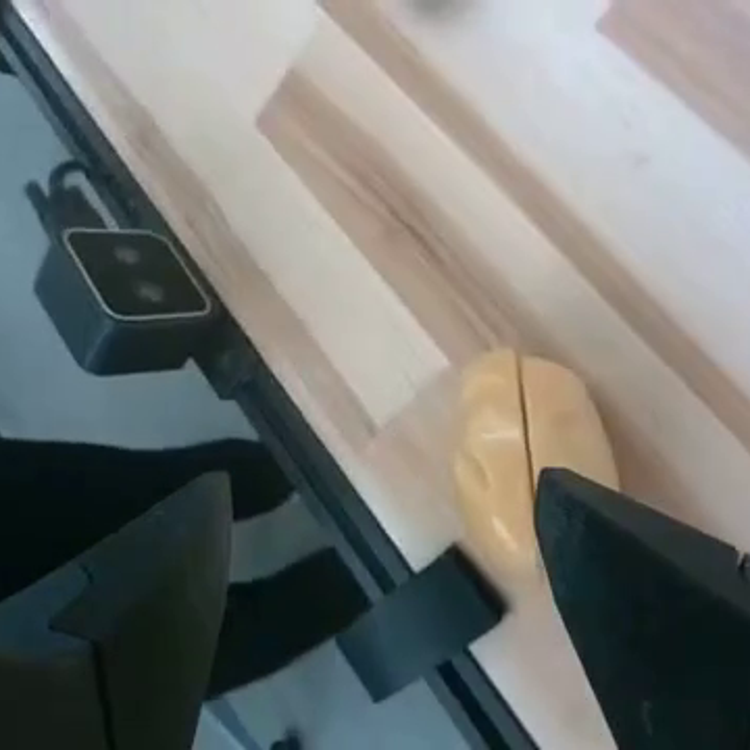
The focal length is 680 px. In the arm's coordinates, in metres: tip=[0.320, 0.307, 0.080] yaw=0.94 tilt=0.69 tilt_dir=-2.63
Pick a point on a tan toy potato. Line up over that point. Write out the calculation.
Tan toy potato: at (534, 430)
Going straight down, the gripper lands at: (511, 446)
Offset right in the picture ≈ 0.003 m
Offset up in the picture ≈ 0.004 m
Picture right, in the arm's axes = (cos(yaw), sin(yaw)) = (cos(0.94), sin(0.94)) = (0.590, 0.808)
Picture up, in the arm's axes = (-sin(yaw), cos(yaw)) = (-0.808, 0.590)
Move = offset right × picture right + offset up × picture up = 0.003 × (0.590, 0.808) + 0.004 × (-0.808, 0.590) = (-0.001, 0.005) m
New position = tip + move = (0.320, 0.307) + (-0.001, 0.005) = (0.319, 0.312) m
Length of the move = √((-0.001)² + 0.005²) = 0.005 m
Lined up to begin with (within 0.02 m)? 0.005 < 0.02, so yes
